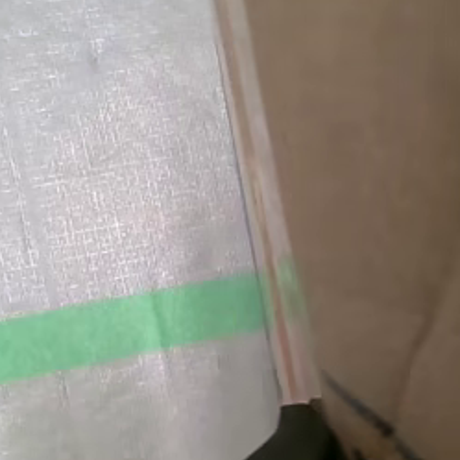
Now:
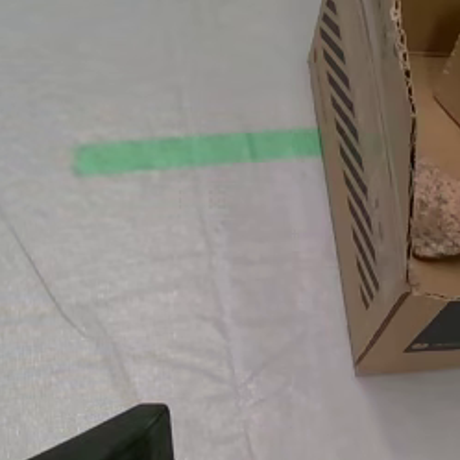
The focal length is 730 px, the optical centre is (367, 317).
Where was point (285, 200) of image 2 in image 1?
[225, 420]
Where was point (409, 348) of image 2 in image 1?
out of view
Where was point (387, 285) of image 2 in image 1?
out of view
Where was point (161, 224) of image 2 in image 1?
out of view
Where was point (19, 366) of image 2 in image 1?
out of view
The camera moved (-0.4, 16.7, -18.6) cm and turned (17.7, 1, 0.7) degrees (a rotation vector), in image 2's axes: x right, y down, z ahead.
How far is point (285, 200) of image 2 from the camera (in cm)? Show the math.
Match in image 1: (225, 420)
Lens distortion: small
Without the rotation = (225, 420) rotated by (-17.7, -1, -0.7) degrees = (200, 672)
Shift in y = 672 − 200 = 472 px
Pixels from centre = 672 − 317 = 355 px
Depth = (focal length × move down − pixels from centre × move ahead) / shift = (730 × 16.7 − 355 × (-18.6)) / 472 = (12191 − (-6603)) / 472 = 18794 / 472 = 39.8 cm
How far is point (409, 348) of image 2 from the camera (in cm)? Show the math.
Match in image 1: out of view, so can't triangulate
Depth by eye ≈ 33.6 cm
